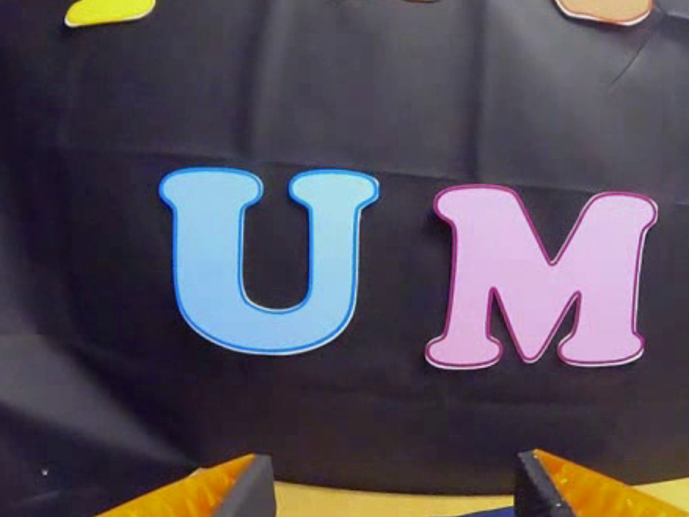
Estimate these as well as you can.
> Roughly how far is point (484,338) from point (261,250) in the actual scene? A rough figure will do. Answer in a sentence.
Going straight from point (484,338) to point (261,250) covers 35 centimetres.
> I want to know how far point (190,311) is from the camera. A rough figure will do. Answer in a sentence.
Looking through the camera, point (190,311) is about 73 centimetres away.
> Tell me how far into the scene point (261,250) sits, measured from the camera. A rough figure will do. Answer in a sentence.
Point (261,250) has a depth from the camera of 71 centimetres.
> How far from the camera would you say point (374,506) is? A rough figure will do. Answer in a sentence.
The estimated depth of point (374,506) from the camera is 77 centimetres.
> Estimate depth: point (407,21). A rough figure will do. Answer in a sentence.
From the viewpoint of this photo, point (407,21) is 69 centimetres away.
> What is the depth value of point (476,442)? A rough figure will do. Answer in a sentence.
The camera is separated from point (476,442) by 73 centimetres.
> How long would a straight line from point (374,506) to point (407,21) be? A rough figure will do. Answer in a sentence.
From point (374,506) to point (407,21) it is 91 centimetres.
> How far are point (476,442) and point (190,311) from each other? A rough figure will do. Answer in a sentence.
The vector from point (476,442) to point (190,311) has a length of 50 centimetres.
